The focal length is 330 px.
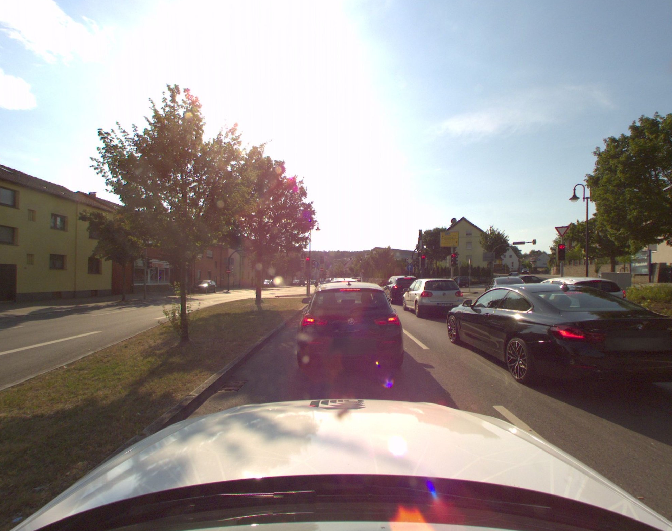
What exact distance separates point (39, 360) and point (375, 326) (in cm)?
649

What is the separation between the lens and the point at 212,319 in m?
11.2

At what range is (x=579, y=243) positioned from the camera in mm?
25389

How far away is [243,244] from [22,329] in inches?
340

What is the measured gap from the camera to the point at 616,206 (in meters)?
14.2

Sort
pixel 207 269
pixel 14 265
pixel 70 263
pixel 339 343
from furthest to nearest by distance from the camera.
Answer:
pixel 207 269
pixel 70 263
pixel 14 265
pixel 339 343

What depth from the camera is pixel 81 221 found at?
24573 millimetres

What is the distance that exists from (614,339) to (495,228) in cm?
6057

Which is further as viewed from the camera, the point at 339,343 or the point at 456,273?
the point at 456,273

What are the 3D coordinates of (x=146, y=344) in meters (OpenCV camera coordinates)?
(-4.10, 1.69, 6.99)

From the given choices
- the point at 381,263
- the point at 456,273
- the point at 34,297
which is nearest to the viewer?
the point at 34,297

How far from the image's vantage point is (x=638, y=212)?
12325mm

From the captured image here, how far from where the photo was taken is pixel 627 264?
139 feet

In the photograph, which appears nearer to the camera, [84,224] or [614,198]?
[614,198]

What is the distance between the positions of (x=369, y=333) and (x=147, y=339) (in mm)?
5685

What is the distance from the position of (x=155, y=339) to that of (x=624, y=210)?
17.6 meters

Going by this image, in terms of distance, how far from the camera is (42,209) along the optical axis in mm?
21342

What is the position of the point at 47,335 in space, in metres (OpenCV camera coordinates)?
(-8.15, 1.96, 9.09)

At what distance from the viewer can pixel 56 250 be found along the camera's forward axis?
2245 centimetres

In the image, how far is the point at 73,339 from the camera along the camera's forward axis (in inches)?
327

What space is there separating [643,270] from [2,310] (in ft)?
184

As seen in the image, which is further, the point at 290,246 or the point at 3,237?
the point at 3,237

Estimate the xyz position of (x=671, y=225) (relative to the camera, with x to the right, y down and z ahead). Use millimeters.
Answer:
(13329, -1575, 13289)
